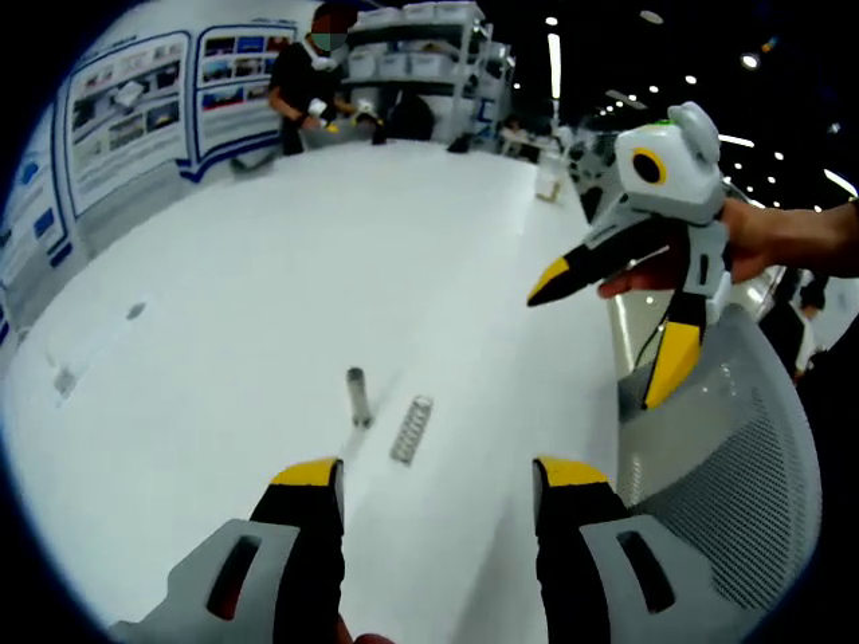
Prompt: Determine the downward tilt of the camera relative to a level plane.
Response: 42 deg

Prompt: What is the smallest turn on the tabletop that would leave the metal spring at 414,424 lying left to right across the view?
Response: 69 deg

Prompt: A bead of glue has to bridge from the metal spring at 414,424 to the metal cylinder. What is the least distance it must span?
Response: 2.1 centimeters

